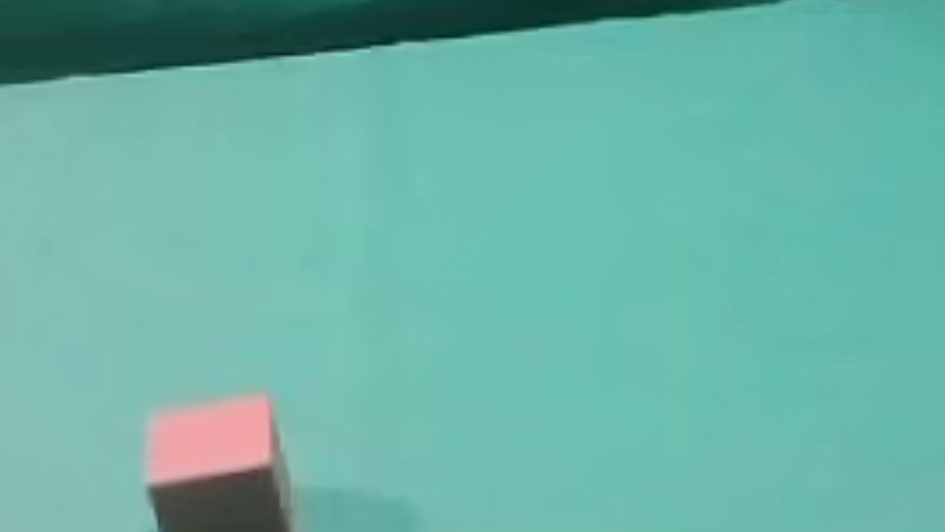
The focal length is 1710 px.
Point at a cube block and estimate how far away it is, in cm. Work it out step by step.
Position in the image: (222, 484)
Endpoints: (150, 508), (288, 481)
Apparent size = √((288 − 150)² + (508 − 481)²) = 141 px
Real size ≈ 3.1 cm
Distance from the camera = focal length × real size / apparent size = 1710 × 3.1 / 141 = 37.6 cm
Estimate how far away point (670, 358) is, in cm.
45.9
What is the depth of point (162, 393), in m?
0.466
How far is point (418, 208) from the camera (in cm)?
54.4
